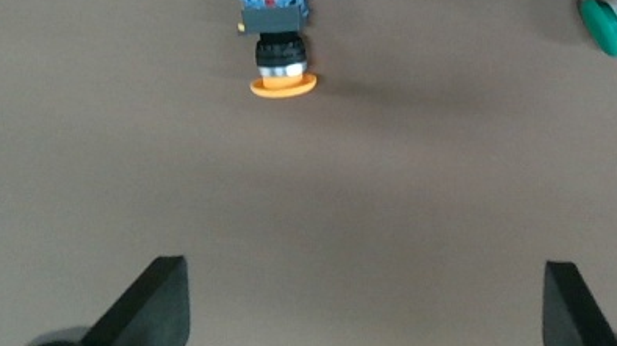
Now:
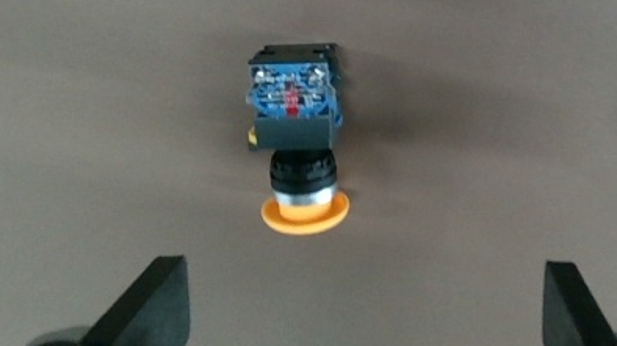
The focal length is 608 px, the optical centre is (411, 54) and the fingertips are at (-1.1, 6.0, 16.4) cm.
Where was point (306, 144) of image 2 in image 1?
[280, 28]
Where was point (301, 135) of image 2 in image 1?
[276, 21]
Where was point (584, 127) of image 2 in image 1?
[493, 16]
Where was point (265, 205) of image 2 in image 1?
[253, 83]
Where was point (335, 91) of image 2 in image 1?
out of view
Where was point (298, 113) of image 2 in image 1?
[273, 4]
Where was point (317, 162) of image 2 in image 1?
[289, 43]
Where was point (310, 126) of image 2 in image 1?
[283, 13]
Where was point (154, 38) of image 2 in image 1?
out of view
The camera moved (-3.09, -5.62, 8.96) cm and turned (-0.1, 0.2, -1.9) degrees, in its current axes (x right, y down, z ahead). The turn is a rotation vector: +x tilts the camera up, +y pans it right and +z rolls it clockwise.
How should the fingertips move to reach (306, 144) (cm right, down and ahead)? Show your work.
Same point in image 1: (280, 28)
Lens distortion: small
Corrected for the turn = (280, 28) rotated by (0.1, -0.2, 1.9) degrees = (279, 23)
Disparity in y = 23 - 144 = -121 px
Pixels from centre = 23 - 54 = -31 px
Depth = (focal length · move down - pixels from centre · move ahead) / disparity = (608 · (-5.62) - (-31) · 8.96) / (-121) = (-3416.96 - (-277.76)) / (-121) = -3139.2 / (-121) = 25.9 cm
Right of the camera = (x - centre x) · depth / focal length = (306 - 411) · 25.9 / 608 = -4.5 cm
Down from the camera = (y - centre y) · depth / focal length = (144 - 54) · 25.9 / 608 = 3.8 cm
From the fingertips = (right, down, depth) - fingertips = (-4.5, 3.8, 25.9) - (-1.1, 6.0, 16.4) = (-3.4, -2.2, 9.5) cm
Between the fingers? no
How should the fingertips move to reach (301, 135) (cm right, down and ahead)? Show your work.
Same point in image 1: (276, 21)
Lens distortion: small
Corrected for the turn = (276, 21) rotated by (0.1, -0.2, 1.9) degrees = (275, 15)
Disparity in y = 15 - 135 = -120 px
Pixels from centre = 15 - 54 = -39 px
Depth = (focal length · move down - pixels from centre · move ahead) / disparity = (608 · (-5.62) - (-39) · 8.96) / (-120) = (-3416.96 - (-349.44)) / (-120) = -3067.52 / (-120) = 25.6 cm
Right of the camera = (x - centre x) · depth / focal length = (301 - 411) · 25.6 / 608 = -4.6 cm
Down from the camera = (y - centre y) · depth / focal length = (135 - 54) · 25.6 / 608 = 3.4 cm
From the fingertips = (right, down, depth) - fingertips = (-4.6, 3.4, 25.6) - (-1.1, 6.0, 16.4) = (-3.5, -2.6, 9.2) cm
Between the fingers? no
